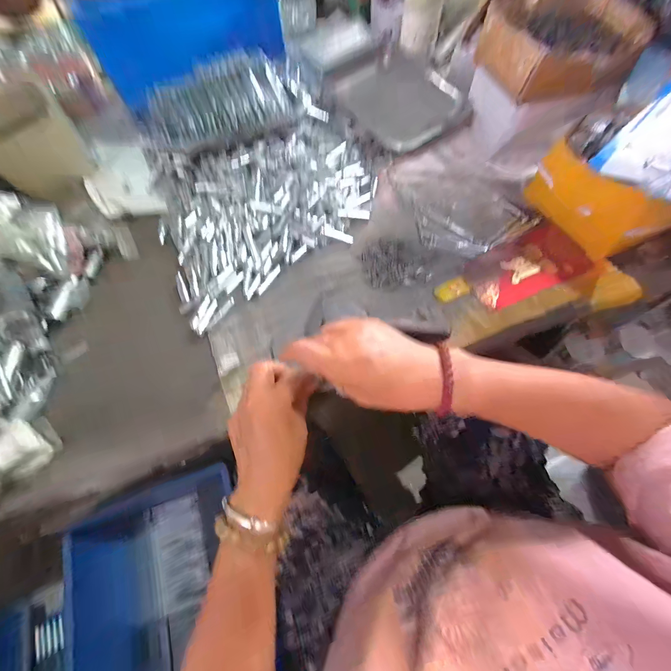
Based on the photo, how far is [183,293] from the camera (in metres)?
0.44

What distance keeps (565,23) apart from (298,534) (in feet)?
2.62

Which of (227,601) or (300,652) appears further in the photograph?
(300,652)

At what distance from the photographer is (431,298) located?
0.41 meters

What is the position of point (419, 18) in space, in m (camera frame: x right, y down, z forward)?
(0.151, -0.572, 0.553)

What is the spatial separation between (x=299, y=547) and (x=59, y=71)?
3.496 ft

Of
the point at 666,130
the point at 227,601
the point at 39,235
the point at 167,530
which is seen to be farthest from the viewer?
the point at 167,530

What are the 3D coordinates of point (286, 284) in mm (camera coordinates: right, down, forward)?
(-72, -73, 445)

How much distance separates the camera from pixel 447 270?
43.0 centimetres

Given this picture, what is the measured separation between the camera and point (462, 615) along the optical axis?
0.25m

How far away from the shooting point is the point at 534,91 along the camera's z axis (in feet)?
1.39

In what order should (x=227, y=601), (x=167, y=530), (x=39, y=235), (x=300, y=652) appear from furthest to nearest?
(x=167, y=530)
(x=39, y=235)
(x=300, y=652)
(x=227, y=601)

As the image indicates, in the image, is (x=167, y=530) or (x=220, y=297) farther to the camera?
(x=167, y=530)

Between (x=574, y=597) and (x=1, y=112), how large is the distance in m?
1.03

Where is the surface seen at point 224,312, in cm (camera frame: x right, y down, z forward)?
(-15.5, -3.2, 42.7)

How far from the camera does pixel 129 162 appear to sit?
584 mm

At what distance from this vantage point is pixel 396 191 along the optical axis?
517 mm

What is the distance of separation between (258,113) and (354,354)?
19.03 inches

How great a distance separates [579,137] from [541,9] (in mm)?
212

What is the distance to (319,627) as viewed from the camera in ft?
1.27

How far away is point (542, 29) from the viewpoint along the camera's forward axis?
456 mm

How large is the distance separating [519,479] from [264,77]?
742mm

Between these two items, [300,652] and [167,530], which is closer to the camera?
[300,652]
